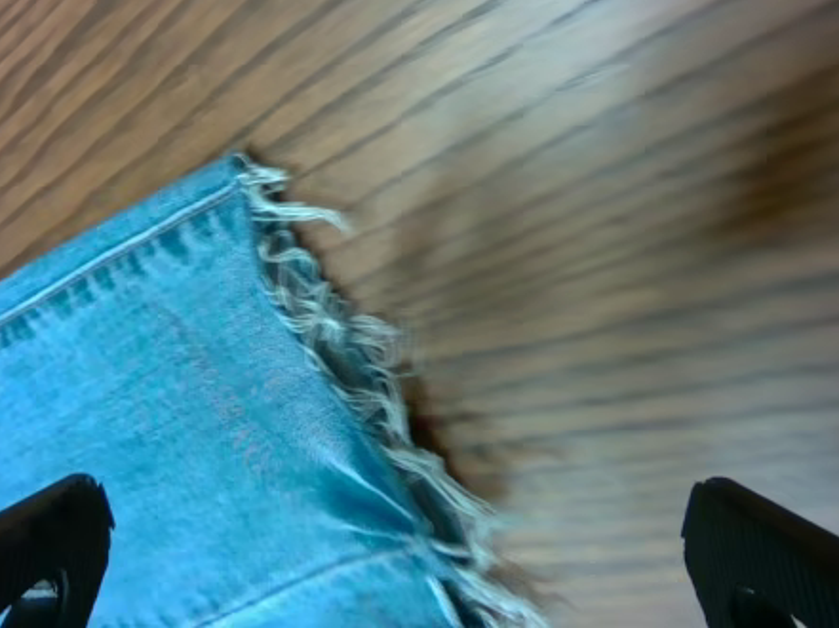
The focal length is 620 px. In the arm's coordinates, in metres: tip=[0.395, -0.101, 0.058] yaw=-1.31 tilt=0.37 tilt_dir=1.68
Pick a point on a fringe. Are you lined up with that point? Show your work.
Fringe: pixel (345, 335)
Where the gripper would land: (495, 331)
Gap right in the image ≈ -0.040 m
Gap up in the image ≈ -0.008 m
Image right, in the arm's axes = (cos(yaw), sin(yaw)) = (cos(-1.31), sin(-1.31)) = (0.258, -0.966)
Image up, in the arm's axes = (-sin(yaw), cos(yaw)) = (0.966, 0.258)
Move = gap right × image right + gap up × image up = -0.040 × (0.258, -0.966) + (-0.008) × (0.966, 0.258) = (-0.018, 0.037) m
Goal = tip + move = (0.395, -0.101) + (-0.018, 0.037) = (0.377, -0.064) m
Length of the move = √((-0.018)² + 0.037²) = 0.041 m
Lined up (within 0.02 m)? 0.041 ≥ 0.02, so no
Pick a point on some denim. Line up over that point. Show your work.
Denim: pixel (166, 368)
Where the gripper would land: (495, 331)
Gap right in the image ≈ -0.103 m
Gap up in the image ≈ -0.029 m
Image right, in the arm's axes = (cos(yaw), sin(yaw)) = (cos(-1.31), sin(-1.31)) = (0.258, -0.966)
Image up, in the arm's axes = (-sin(yaw), cos(yaw)) = (0.966, 0.258)
Move = gap right × image right + gap up × image up = -0.103 × (0.258, -0.966) + (-0.029) × (0.966, 0.258) = (-0.055, 0.092) m
Goal = tip + move = (0.395, -0.101) + (-0.055, 0.092) = (0.340, -0.009) m
Length of the move = √((-0.055)² + 0.092²) = 0.107 m
Lined up before the move (within 0.02 m)? 0.107 ≥ 0.02, so no
